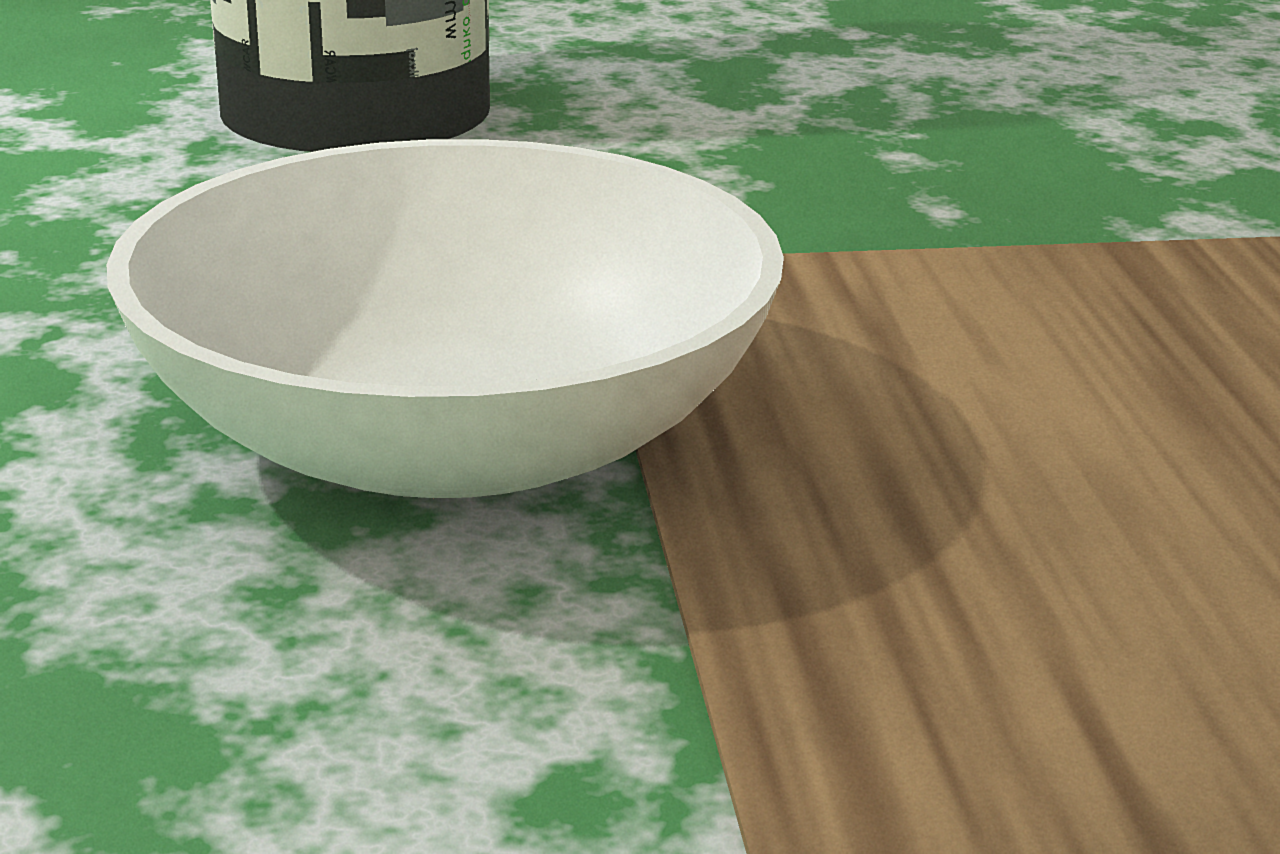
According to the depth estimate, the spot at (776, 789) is 23.3 centimetres from the camera.
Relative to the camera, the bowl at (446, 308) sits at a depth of 33.5 centimetres.
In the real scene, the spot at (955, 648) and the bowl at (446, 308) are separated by 11.4 centimetres, point to point.
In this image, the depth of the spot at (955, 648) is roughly 26.0 centimetres.
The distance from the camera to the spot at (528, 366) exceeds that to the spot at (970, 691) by 7.1 centimetres.
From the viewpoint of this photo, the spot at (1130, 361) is 33.7 centimetres away.
